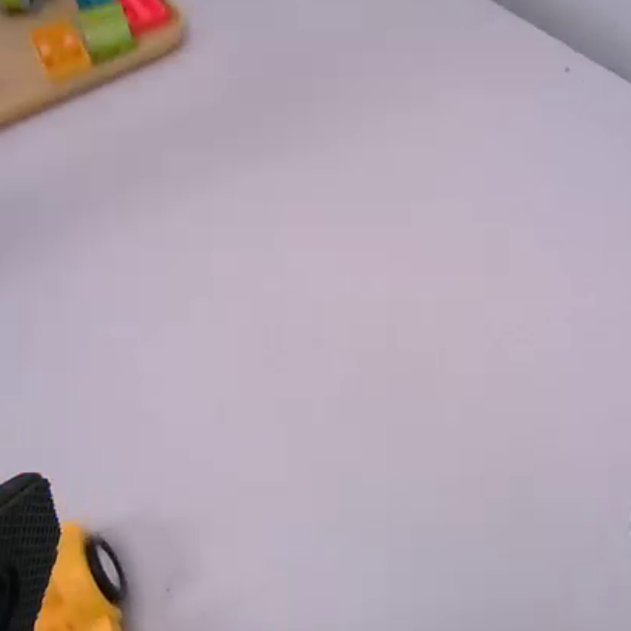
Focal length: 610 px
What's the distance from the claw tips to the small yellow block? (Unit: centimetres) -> about 43.9 centimetres
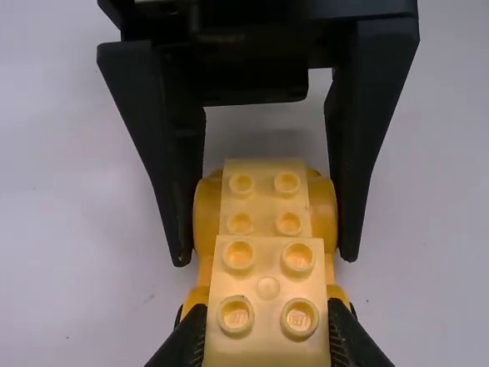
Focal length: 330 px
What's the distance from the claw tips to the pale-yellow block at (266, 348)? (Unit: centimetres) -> about 1.5 centimetres
